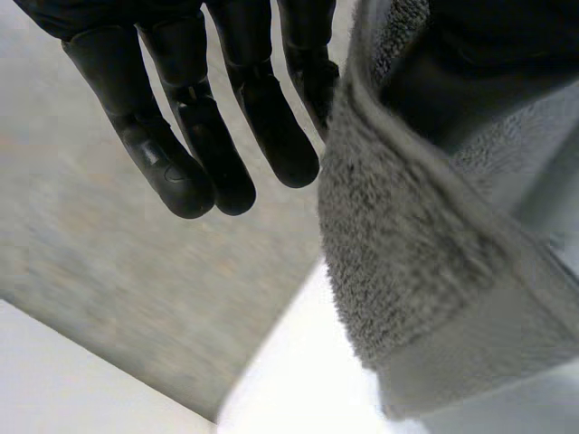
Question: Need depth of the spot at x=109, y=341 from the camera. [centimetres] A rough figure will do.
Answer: The camera is 64 centimetres from the spot at x=109, y=341.

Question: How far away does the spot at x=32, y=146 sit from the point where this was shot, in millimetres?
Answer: The spot at x=32, y=146 sits about 612 millimetres away.

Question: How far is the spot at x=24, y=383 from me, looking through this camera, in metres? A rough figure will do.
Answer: The spot at x=24, y=383 sits about 0.49 metres away.

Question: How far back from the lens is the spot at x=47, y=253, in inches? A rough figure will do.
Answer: It's roughly 24 inches from the lens.

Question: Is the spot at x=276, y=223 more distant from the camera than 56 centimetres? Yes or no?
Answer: Yes

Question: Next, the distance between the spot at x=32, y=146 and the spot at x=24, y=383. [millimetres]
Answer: That's roughly 384 millimetres.

